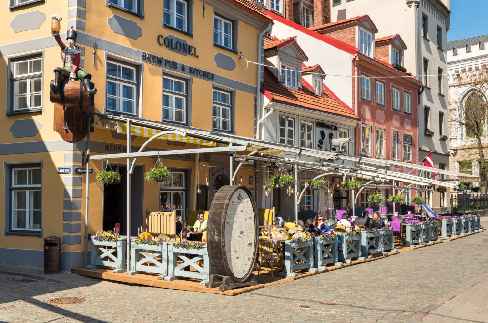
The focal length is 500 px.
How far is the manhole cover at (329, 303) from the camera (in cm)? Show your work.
Edge pixels: (320, 303), (337, 303)
True size ≈ 31.4 cm
Size in pixels = 337 - 320 = 17 px
Depth = focal length × true size / size in pixels = 500 × 31.4 / 17 = 923.5 cm
